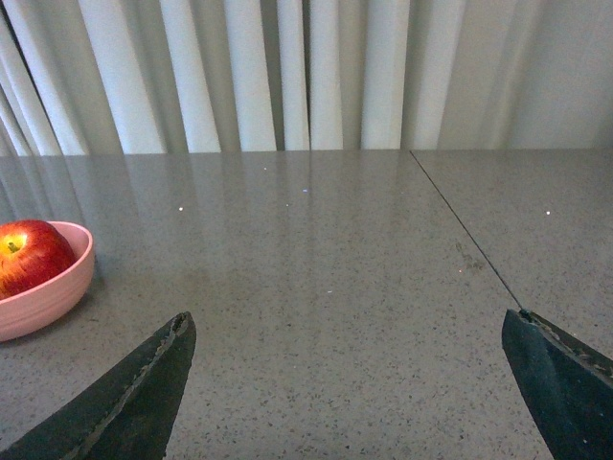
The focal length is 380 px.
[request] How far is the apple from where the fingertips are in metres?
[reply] 0.320 metres from the fingertips.
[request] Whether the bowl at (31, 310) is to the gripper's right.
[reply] No.
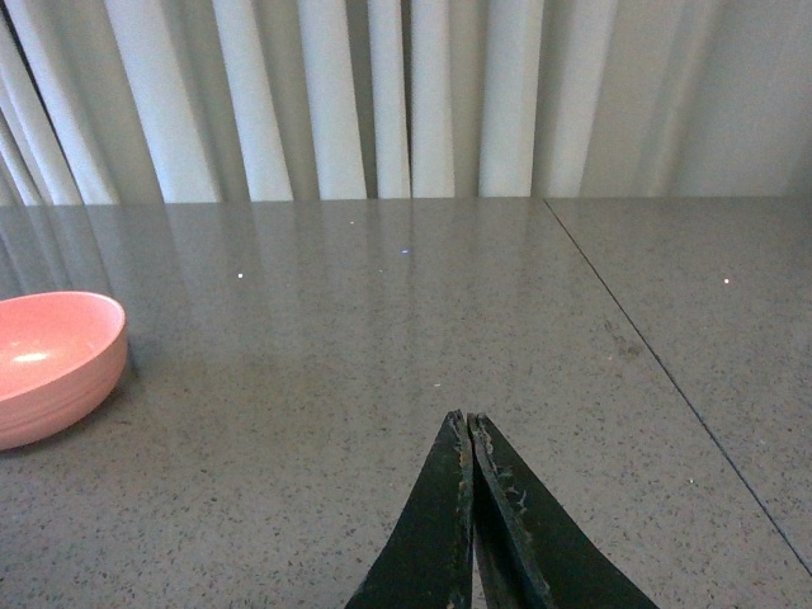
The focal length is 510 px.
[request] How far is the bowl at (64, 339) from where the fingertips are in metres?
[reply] 0.387 metres from the fingertips.
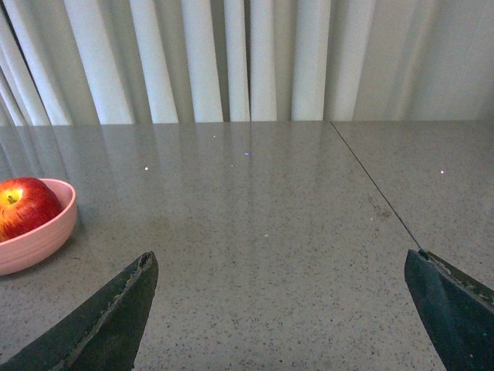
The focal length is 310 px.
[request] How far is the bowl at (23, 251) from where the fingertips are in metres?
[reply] 0.284 metres from the fingertips.
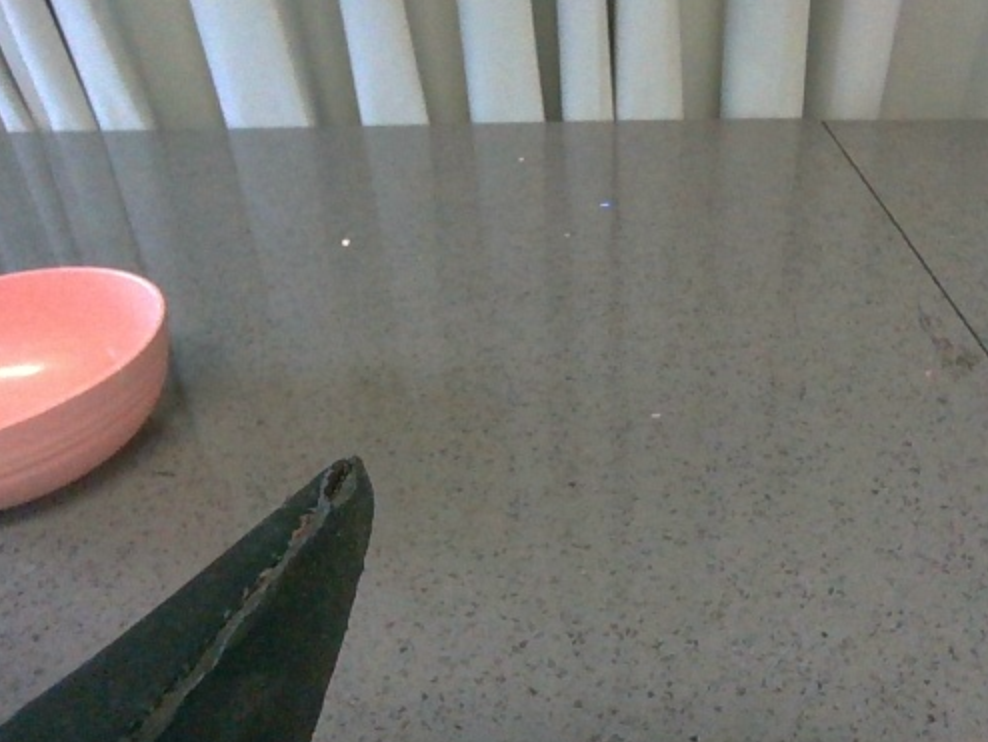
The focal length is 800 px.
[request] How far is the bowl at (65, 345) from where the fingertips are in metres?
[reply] 0.388 metres from the fingertips.
